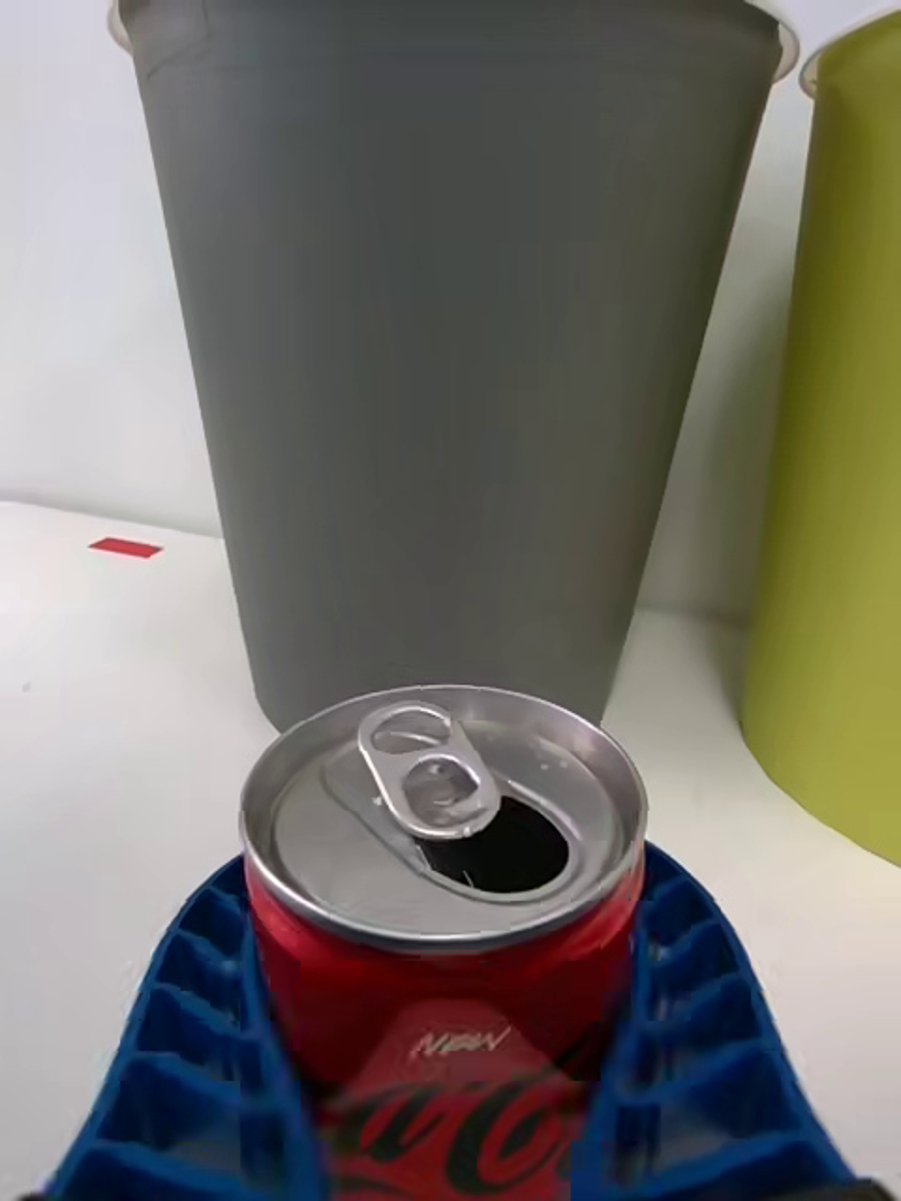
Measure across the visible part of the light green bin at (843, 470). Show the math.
Actual span ≈ 24.0 cm
Opposite edges: (820, 49), (820, 819)
Span in pixels = 819 - 49 = 770 px
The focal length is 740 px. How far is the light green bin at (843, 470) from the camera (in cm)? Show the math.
Distance from the camera = focal length × actual span / span in pixels = 740 × 24.0 / 770 = 23.1 cm
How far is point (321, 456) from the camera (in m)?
0.209
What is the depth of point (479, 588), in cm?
22.7
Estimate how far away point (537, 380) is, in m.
0.196
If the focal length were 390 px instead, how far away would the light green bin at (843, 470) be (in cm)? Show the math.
Distance from the camera = focal length × actual span / span in pixels = 390 × 24.0 / 770 = 12.2 cm
